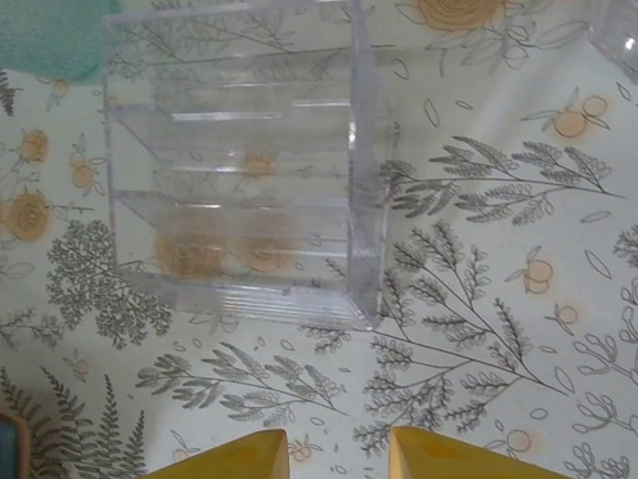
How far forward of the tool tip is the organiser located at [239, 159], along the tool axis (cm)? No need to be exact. About 17 centimetres.
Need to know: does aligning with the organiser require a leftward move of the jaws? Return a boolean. True
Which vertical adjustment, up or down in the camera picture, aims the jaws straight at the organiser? Up.
